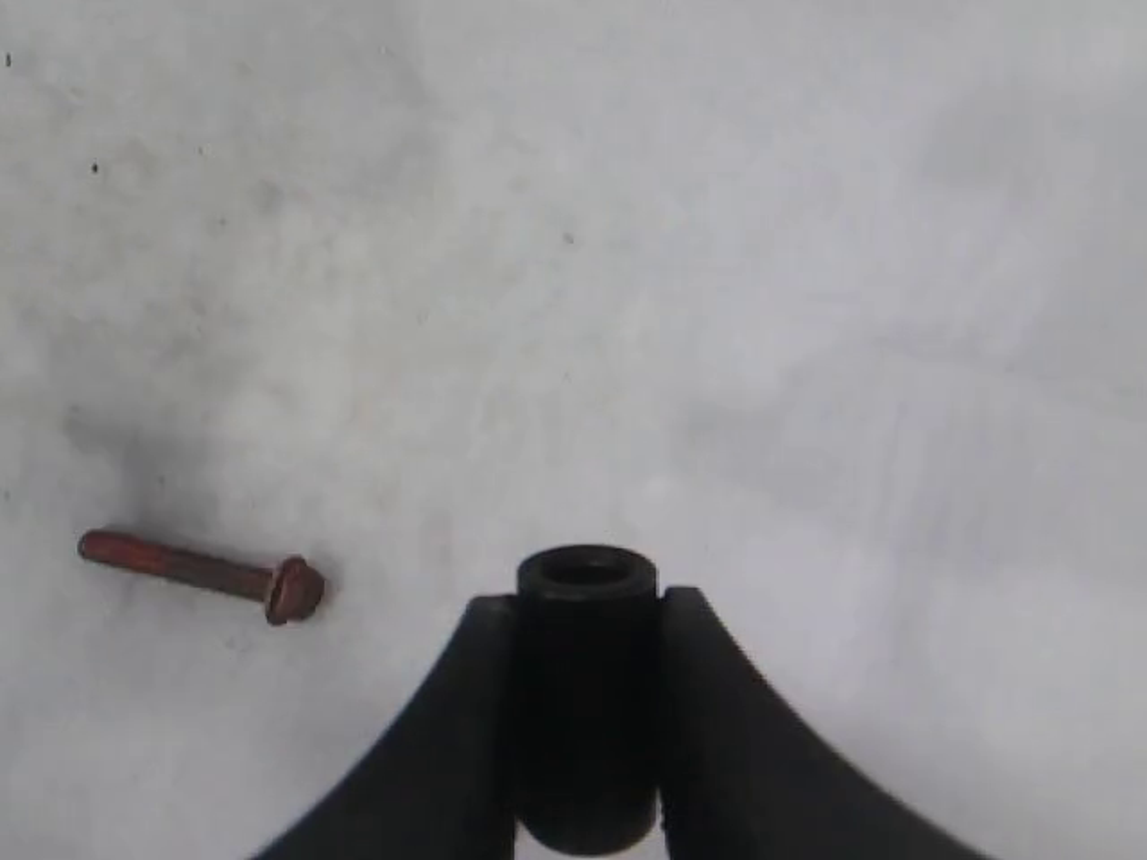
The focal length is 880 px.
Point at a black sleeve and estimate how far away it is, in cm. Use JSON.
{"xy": [588, 715], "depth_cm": 10.2}
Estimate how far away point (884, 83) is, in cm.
24.3
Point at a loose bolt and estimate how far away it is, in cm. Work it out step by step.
Location: (199, 570)
Edge pixels: (96, 563), (323, 595)
Size in pixels = √((323 − 96)² + (595 − 563)²) = 229 px
True size ≈ 6.8 cm
Distance = focal length × true size ÷ size in pixels = 880 × 6.8 ÷ 229 = 26.1 cm
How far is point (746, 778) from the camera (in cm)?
7.5
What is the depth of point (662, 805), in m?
0.108
